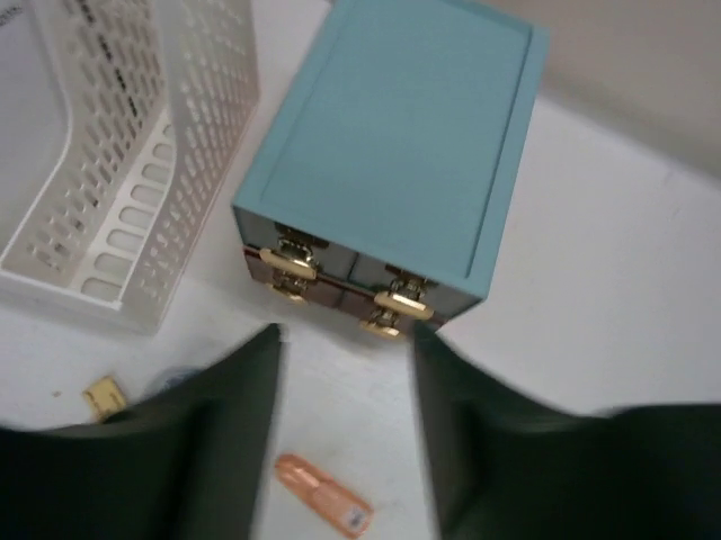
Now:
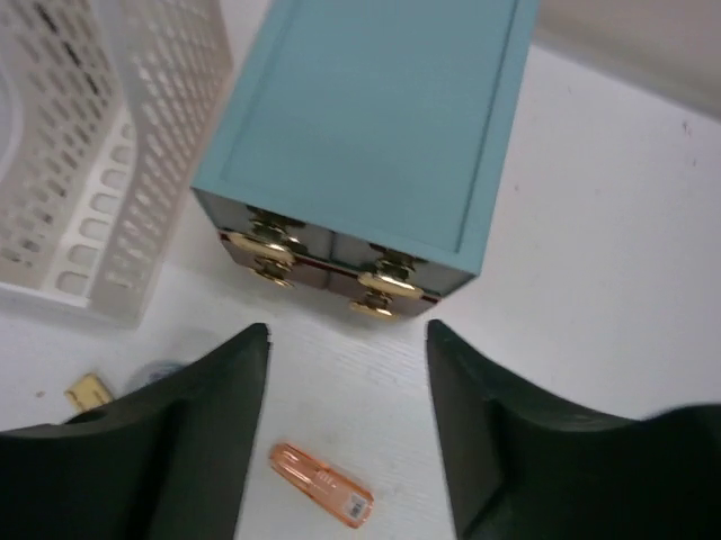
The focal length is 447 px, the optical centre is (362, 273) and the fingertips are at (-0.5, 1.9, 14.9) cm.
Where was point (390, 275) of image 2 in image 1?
[403, 296]
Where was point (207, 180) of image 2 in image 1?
[247, 199]
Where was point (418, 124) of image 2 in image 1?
[435, 160]
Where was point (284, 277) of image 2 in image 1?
[301, 293]
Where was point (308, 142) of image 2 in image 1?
[336, 171]
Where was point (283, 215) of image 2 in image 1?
[311, 234]
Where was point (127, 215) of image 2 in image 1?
[160, 228]
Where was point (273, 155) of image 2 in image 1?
[305, 181]
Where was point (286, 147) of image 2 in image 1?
[317, 175]
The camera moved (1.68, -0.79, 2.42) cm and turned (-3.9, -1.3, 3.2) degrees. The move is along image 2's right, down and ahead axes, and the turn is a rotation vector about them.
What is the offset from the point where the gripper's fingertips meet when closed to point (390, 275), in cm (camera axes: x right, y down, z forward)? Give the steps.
Same point in image 1: (403, 296)
Lens distortion: small
Without the rotation = (403, 296) rotated by (3.9, 1.3, -3.2) degrees = (414, 263)
Shift in x = 414 - 390 = 24 px
Pixels from centre = 414 - 362 = 52 px
Depth = (focal length · move right - pixels from centre · move ahead) / shift = (447 · 1.68 - 52 · 2.42) / 24 = (750.96 - 125.84) / 24 = 625.12 / 24 = 26.0 cm
Right of the camera = (x - centre x) · depth / focal length = (390 - 362) · 26.0 / 447 = 1.6 cm
Down from the camera = (y - centre y) · depth / focal length = (275 - 273) · 26.0 / 447 = 0.1 cm
Offset = (right, down, depth) - fingertips = (1.6, 0.1, 26.0) - (-0.5, 1.9, 14.9) = (2.1, -1.8, 11.1) cm
Between the fingers? no
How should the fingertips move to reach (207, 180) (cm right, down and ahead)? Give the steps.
Same point in image 1: (247, 199)
Lens distortion: small
Without the rotation = (247, 199) rotated by (3.9, 1.3, -3.2) degrees = (251, 174)
Shift in x = 251 - 207 = 44 px
Pixels from centre = 251 - 362 = -111 px
Depth = (focal length · move right - pixels from centre · move ahead) / shift = (447 · 1.68 - (-111) · 2.42) / 44 = (750.96 - (-268.62)) / 44 = 1019.58 / 44 = 23.2 cm
Right of the camera = (x - centre x) · depth / focal length = (207 - 362) · 23.2 / 447 = -8.0 cm
Down from the camera = (y - centre y) · depth / focal length = (180 - 273) · 23.2 / 447 = -4.8 cm
Offset = (right, down, depth) - fingertips = (-8.0, -4.8, 23.2) - (-0.5, 1.9, 14.9) = (-7.5, -6.7, 8.3) cm
Between the fingers? no
